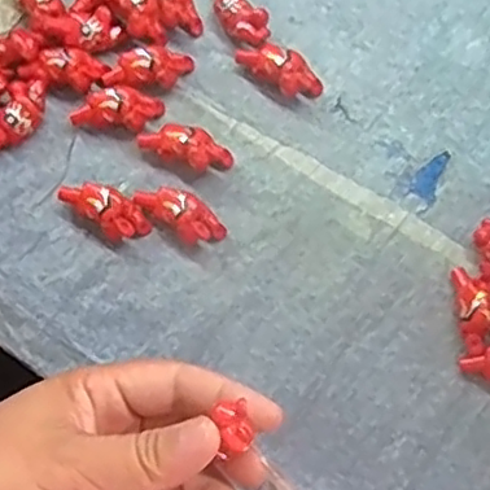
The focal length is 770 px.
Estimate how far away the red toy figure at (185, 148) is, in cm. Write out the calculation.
Opposite edges: (138, 135), (233, 164)
Real size ≈ 4.6 cm
Apparent size = √((233 − 138)² + (164 − 135)²) = 99 px
Distance from the camera = focal length × real size / apparent size = 770 × 4.6 / 99 = 35.8 cm
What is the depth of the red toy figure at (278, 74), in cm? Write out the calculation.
Opposite edges: (238, 48), (319, 97)
Real size ≈ 4.5 cm
Apparent size = √((319 − 238)² + (97 − 48)²) = 95 px
Distance from the camera = focal length × real size / apparent size = 770 × 4.5 / 95 = 36.5 cm
